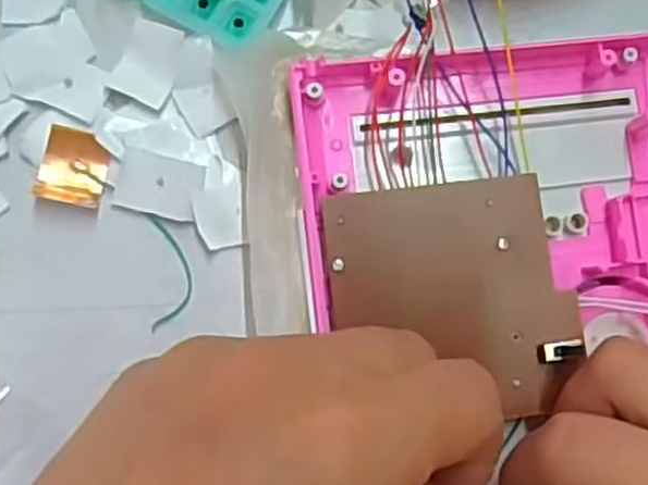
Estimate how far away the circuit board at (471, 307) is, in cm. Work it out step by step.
Edge pixels: (329, 292), (576, 294)
Actual span ≈ 7.4 cm
Span in the image = √((576 − 329)² + (294 − 292)²) = 247 px
Focal length ≈ 790 px
Depth = focal length × actual span / span in the image = 790 × 7.4 / 247 = 23.7 cm
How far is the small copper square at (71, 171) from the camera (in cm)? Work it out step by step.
Edge pixels: (83, 129), (63, 203)
Actual span ≈ 2.5 cm
Span in the image = √((83 − 63)² + (203 − 129)²) = 77 px
Depth = focal length × actual span / span in the image = 790 × 2.5 / 77 = 25.6 cm
